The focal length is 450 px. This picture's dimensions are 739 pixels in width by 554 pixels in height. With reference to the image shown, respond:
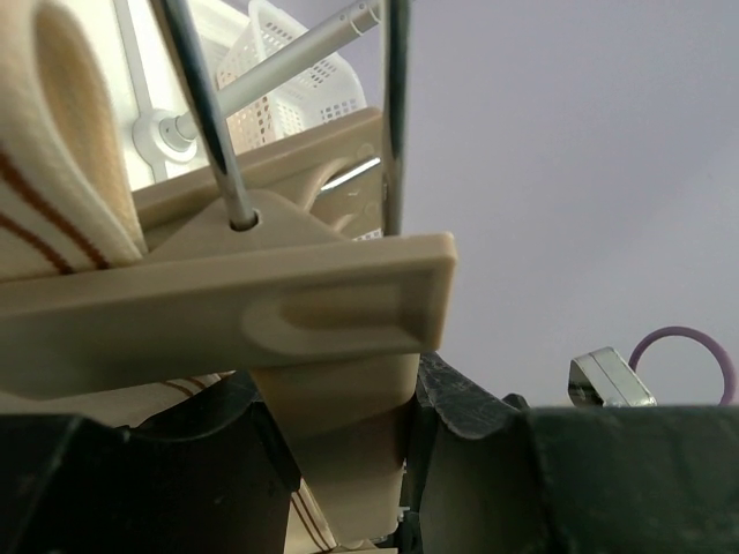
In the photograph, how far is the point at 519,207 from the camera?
745 millimetres

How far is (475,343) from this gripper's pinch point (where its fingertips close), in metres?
0.692

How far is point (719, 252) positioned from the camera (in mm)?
635

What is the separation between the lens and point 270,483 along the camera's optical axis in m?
0.095

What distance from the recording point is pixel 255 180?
3.72 inches

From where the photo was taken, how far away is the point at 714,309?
0.647m

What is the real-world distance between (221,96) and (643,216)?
60.6cm

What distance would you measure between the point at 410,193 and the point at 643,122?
1.230 feet

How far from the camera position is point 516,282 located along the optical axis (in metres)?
0.763

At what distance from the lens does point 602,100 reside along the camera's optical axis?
0.672 m

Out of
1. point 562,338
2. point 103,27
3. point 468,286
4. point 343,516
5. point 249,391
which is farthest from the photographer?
point 468,286

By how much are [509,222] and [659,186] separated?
0.219 m

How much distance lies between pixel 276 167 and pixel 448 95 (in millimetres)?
751

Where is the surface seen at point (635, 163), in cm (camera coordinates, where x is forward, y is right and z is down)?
(66.4, 39.0, -17.8)

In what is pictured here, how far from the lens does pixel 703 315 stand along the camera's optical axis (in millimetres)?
653

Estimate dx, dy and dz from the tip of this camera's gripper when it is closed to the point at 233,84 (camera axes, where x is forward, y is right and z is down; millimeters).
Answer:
(253, -119, -194)

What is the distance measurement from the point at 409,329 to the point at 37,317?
0.054 m

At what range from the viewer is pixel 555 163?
0.711m

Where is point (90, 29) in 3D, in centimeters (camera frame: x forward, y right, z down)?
(42.8, -27.0, -24.3)

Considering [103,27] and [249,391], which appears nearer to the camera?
[249,391]

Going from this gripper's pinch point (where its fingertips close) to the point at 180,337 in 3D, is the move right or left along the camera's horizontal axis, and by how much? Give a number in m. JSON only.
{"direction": "left", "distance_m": 0.023}

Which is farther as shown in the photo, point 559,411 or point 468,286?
point 468,286

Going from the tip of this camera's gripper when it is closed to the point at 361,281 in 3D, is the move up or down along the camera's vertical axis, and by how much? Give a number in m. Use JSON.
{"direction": "up", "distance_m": 0.017}

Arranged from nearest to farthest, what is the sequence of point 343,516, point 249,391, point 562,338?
1. point 249,391
2. point 343,516
3. point 562,338

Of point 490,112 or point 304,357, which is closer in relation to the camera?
point 304,357

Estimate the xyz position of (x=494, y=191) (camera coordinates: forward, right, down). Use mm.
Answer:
(759, 205, -155)

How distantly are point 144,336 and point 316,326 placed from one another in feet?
0.085
